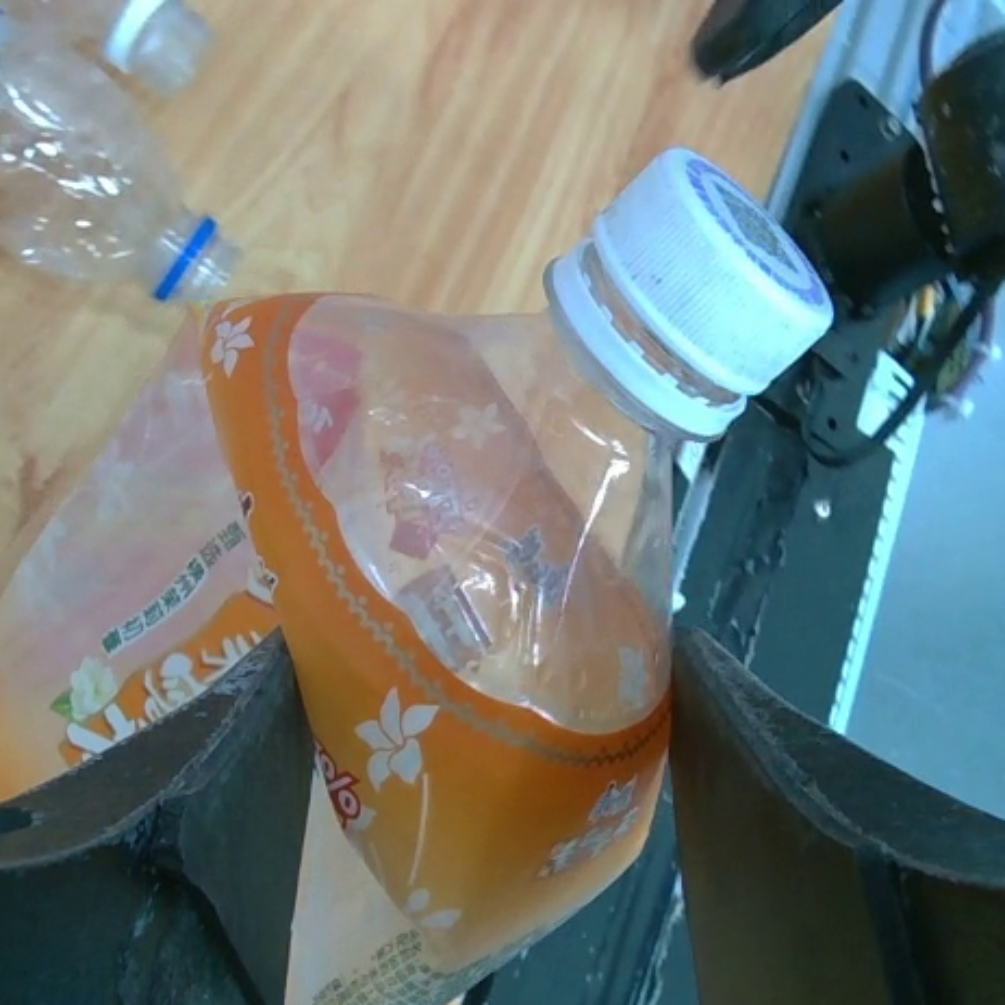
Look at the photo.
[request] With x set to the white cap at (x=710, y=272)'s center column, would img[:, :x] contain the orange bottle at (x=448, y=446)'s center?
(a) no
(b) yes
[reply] b
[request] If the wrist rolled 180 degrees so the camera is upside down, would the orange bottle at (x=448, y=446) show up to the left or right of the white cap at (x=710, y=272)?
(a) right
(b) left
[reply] a
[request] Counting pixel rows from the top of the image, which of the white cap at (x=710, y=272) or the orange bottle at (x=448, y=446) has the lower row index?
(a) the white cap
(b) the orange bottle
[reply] a
